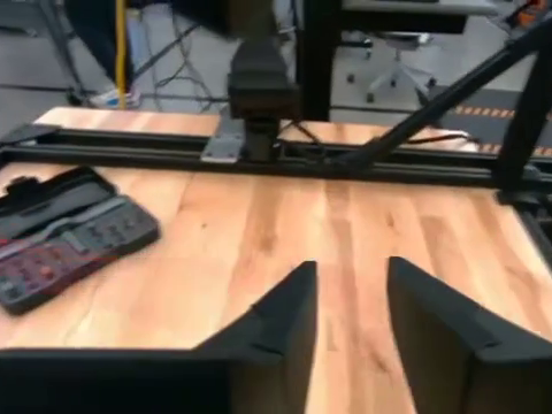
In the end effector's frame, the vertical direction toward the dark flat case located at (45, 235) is down.
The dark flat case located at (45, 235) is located 0.42 metres from the end effector's fingertips.
